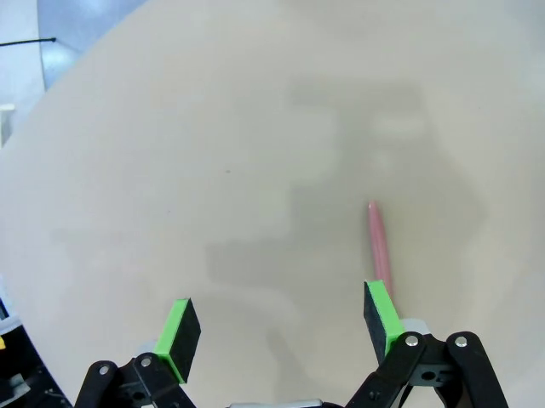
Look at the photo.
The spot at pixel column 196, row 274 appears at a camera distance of 229 mm.
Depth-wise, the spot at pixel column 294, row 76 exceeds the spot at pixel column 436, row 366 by 101 mm.
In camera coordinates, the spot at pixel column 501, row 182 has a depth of 164 mm.
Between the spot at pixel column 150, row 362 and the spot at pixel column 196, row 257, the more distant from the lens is the spot at pixel column 196, row 257.
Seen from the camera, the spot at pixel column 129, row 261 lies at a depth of 244 mm.
